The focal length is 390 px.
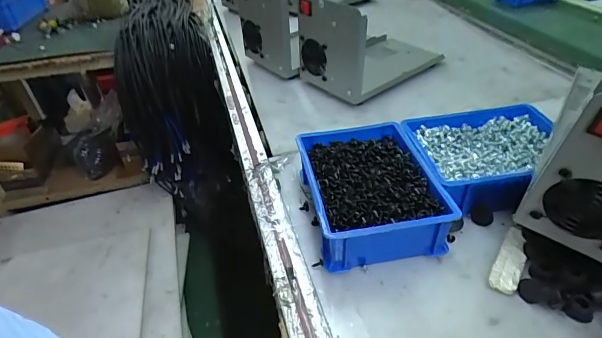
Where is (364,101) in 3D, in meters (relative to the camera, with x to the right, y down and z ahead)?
(0.115, -0.123, 0.719)

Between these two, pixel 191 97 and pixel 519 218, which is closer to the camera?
pixel 519 218

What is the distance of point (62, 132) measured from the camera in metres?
1.427

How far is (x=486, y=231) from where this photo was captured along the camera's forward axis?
46.9cm

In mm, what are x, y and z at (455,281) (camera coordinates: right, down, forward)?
(163, 119, 418)

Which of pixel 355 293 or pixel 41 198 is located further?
pixel 41 198

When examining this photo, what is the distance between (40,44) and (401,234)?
1.038 meters

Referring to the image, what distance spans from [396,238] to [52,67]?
926 millimetres

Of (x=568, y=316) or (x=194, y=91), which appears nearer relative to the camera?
(x=568, y=316)

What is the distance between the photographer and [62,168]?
1241mm

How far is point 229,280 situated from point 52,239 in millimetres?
513

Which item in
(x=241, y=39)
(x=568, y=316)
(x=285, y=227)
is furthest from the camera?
(x=241, y=39)

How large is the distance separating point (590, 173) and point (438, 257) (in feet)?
0.557

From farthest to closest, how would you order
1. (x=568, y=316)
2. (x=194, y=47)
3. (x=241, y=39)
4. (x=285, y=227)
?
1. (x=194, y=47)
2. (x=241, y=39)
3. (x=285, y=227)
4. (x=568, y=316)

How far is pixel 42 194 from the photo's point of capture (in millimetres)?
1204

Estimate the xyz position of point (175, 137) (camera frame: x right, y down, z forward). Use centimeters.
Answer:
(-32.4, -8.2, 101.8)

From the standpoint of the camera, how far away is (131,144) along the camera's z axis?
1.183 m

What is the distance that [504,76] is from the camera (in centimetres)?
78.5

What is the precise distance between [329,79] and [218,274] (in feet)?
2.556

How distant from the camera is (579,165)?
33.0 cm

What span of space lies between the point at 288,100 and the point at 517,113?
37.8 centimetres

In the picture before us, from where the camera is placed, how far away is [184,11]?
3.233ft

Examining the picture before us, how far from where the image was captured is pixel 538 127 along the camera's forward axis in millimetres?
545
